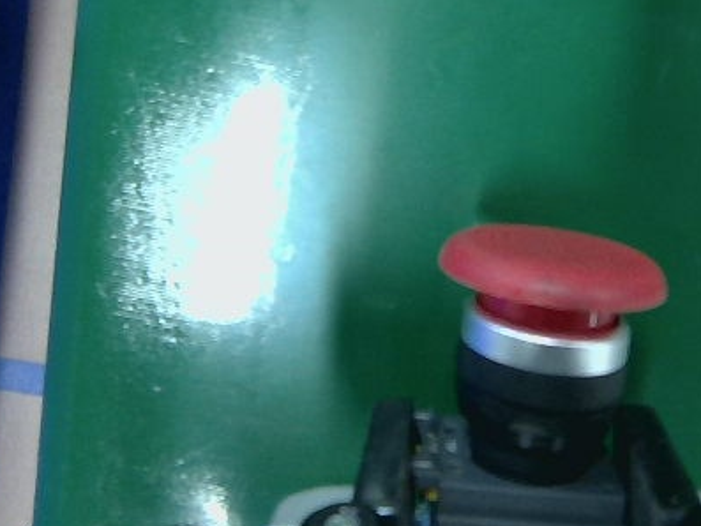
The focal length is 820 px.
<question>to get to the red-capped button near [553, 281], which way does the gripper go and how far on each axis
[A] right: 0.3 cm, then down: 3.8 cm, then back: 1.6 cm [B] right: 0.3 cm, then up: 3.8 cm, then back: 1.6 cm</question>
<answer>B</answer>
